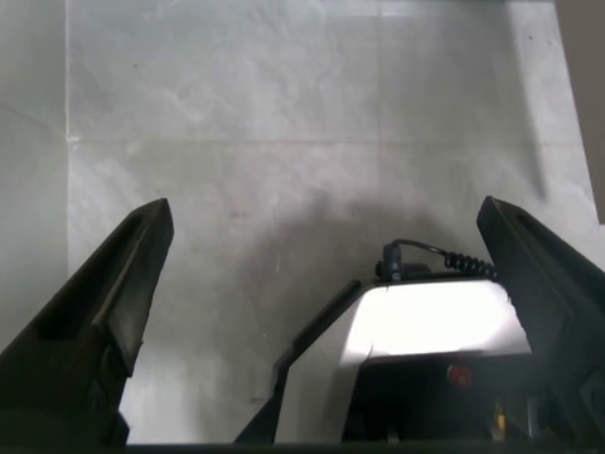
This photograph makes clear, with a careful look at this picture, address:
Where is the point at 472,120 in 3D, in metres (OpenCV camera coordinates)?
(0.308, -0.194, 0.755)

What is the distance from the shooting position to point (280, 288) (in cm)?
73.6

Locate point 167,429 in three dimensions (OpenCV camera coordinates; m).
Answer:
(-0.242, 0.361, 0.724)

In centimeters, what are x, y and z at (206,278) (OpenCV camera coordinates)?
(-17.1, 9.0, 72.6)

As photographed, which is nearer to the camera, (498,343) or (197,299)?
(498,343)

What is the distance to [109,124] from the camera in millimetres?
708

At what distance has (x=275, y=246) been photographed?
73.5 centimetres

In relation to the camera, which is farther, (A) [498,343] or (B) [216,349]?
(B) [216,349]

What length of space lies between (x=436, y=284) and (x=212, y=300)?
0.397 m

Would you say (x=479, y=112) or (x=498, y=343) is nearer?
(x=498, y=343)

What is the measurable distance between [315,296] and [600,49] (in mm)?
596

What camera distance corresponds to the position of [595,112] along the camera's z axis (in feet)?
2.147

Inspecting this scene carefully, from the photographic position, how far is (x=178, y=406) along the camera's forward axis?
2.381 feet

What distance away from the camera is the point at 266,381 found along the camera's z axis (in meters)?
0.737

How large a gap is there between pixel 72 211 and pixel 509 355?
71.5cm

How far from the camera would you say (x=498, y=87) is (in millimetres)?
755

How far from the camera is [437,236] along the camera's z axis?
2.496 ft

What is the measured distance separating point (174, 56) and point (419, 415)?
2.207 ft

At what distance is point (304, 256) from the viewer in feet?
2.425

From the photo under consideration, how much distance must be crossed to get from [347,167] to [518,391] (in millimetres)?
432

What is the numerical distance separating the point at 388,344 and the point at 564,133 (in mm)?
563
